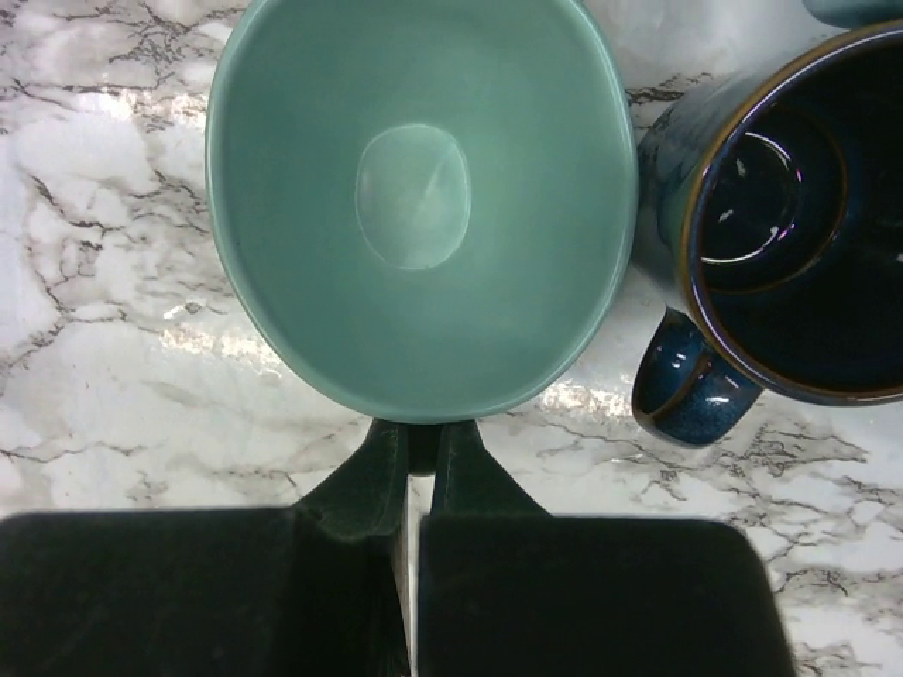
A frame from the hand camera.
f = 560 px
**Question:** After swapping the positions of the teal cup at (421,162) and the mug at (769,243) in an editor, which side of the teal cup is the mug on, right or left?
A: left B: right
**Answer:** A

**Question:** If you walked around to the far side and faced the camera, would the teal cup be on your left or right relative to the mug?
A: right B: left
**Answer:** A

